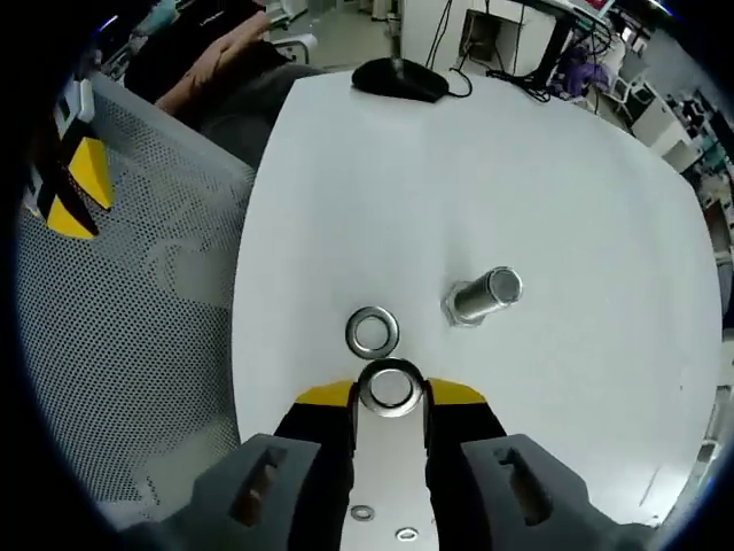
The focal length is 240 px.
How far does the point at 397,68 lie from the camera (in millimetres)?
204

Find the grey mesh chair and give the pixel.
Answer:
(125,333)

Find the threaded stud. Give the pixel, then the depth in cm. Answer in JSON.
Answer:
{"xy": [485, 296], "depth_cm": 10.8}

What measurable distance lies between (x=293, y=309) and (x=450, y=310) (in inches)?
4.32

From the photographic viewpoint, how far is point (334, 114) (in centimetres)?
21.5

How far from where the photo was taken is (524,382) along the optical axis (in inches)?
5.88

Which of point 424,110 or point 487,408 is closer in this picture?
point 487,408

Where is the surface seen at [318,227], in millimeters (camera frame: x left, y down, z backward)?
(50, -37, -181)

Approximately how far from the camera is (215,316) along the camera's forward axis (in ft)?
0.583

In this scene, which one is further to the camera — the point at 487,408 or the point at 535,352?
the point at 535,352

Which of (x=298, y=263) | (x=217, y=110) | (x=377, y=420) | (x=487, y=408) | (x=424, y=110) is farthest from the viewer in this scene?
(x=217, y=110)

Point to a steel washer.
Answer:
[389, 386]

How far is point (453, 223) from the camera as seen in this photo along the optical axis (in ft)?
0.592

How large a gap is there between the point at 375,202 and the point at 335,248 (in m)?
0.048

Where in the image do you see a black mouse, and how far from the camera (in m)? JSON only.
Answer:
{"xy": [393, 76], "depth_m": 0.204}

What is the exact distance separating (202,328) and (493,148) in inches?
12.60

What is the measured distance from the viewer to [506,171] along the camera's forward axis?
194 mm

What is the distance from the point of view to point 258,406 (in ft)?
0.486

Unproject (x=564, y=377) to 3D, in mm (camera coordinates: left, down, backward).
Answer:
(-153, 85, -148)

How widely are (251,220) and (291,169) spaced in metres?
0.060

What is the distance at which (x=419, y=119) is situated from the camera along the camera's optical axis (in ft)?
0.689

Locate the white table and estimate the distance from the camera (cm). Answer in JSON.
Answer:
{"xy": [551, 171], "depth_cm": 19.6}
